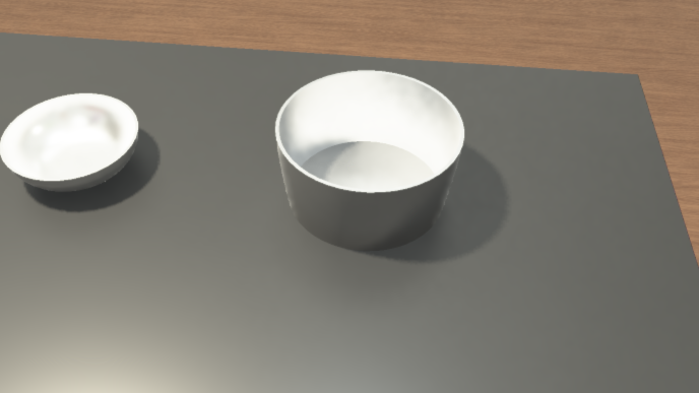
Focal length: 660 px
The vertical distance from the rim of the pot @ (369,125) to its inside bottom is 3.4 in.
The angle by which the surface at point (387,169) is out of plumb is 90 degrees.
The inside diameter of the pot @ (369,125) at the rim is 6.7 in.
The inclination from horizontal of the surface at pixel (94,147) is 2 degrees.
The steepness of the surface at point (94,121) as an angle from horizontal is 47 degrees.
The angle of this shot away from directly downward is 45 degrees.
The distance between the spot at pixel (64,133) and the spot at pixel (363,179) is 13.2 in.
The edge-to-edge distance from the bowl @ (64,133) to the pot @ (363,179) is 6.0 in.
